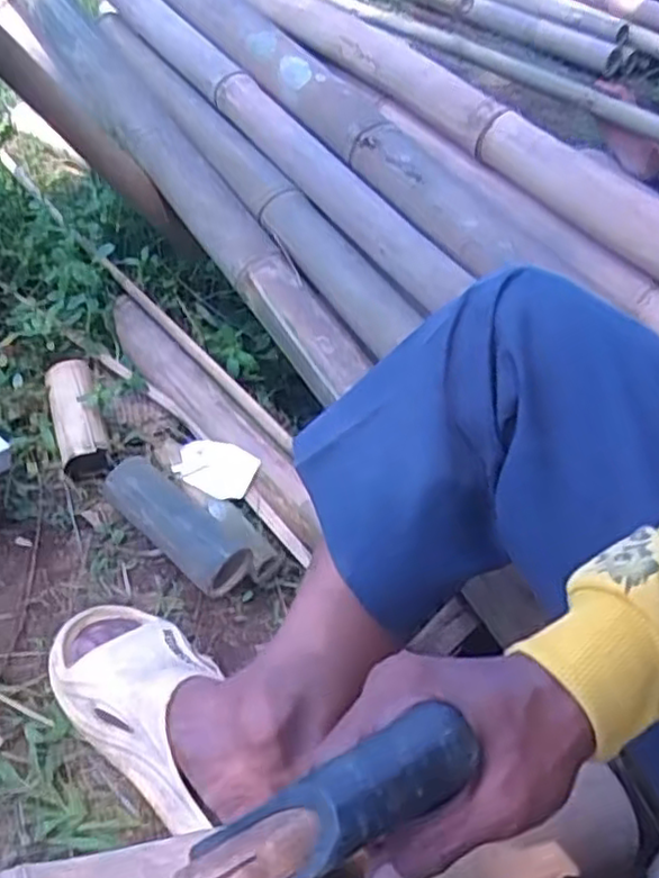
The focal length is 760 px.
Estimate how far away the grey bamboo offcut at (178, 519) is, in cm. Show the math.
Endpoints: (117, 465), (239, 583)
Real size ≈ 17.6 cm
Apparent size = √((239 − 117)² + (583 − 465)²) = 170 px
Distance from the camera = focal length × real size / apparent size = 760 × 17.6 / 170 = 78.7 cm
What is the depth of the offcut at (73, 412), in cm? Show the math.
Endpoints: (64, 361), (91, 478)
Real size ≈ 13.9 cm
Apparent size = √((91 − 64)² + (478 − 361)²) = 120 px
Distance from the camera = focal length × real size / apparent size = 760 × 13.9 / 120 = 88.0 cm
